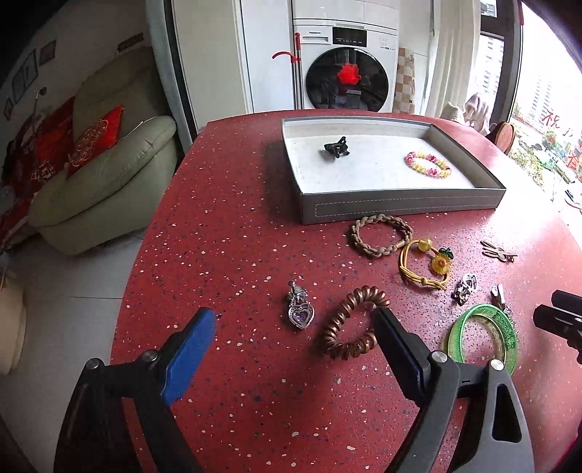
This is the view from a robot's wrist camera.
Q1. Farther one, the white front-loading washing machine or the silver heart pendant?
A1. The white front-loading washing machine.

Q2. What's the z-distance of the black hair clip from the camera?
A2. About 28.0cm.

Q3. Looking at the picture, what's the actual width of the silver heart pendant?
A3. About 1.8cm.

